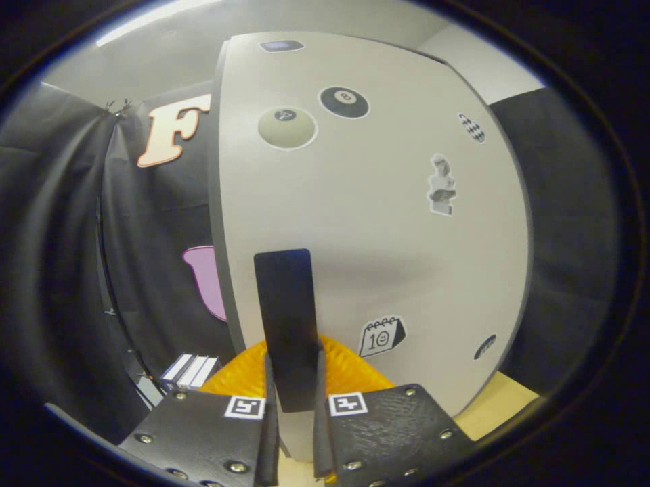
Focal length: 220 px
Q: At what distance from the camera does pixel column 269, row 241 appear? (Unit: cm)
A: 13.3 cm
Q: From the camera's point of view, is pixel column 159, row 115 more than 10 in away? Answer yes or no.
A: Yes
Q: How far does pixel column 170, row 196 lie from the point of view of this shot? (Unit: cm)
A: 61.8 cm
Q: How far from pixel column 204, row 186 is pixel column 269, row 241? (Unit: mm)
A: 658 mm
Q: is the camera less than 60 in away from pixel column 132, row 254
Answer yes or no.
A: Yes
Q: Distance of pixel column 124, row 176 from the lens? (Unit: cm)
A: 56.4 cm
